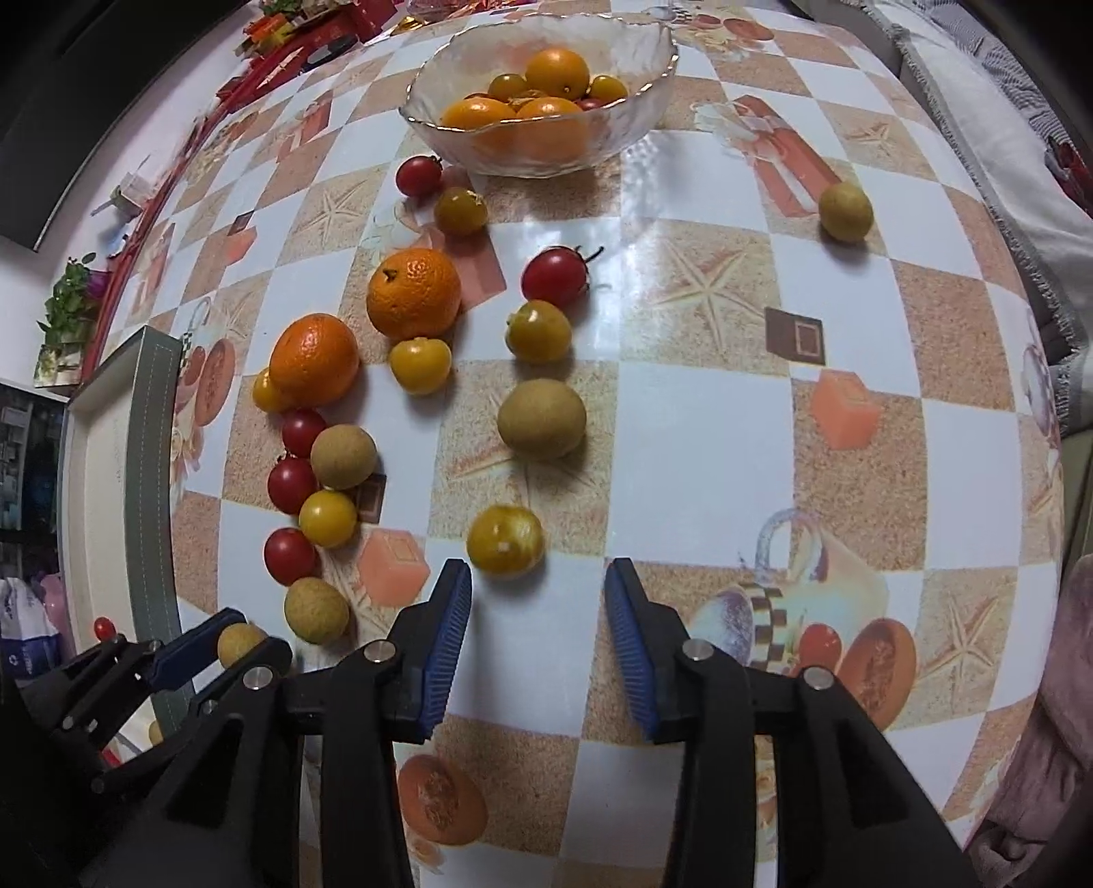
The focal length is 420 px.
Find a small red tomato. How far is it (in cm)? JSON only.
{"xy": [301, 427], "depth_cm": 14.6}
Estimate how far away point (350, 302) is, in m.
0.170
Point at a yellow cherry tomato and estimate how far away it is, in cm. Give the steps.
Location: (506, 544)
Endpoints: (466, 540), (544, 540)
Apparent span = 544 − 466 = 78 px
Physical span ≈ 2.3 cm
Depth = focal length × physical span / apparent span = 420 × 2.3 / 78 = 12.4 cm
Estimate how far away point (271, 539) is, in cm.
14.1
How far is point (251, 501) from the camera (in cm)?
16.7
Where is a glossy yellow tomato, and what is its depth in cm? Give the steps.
Location: (419, 362)
Endpoints: (420, 337), (420, 395)
Apparent span = 395 − 337 = 58 px
Physical span ≈ 2.0 cm
Depth = focal length × physical span / apparent span = 420 × 2.0 / 58 = 14.5 cm
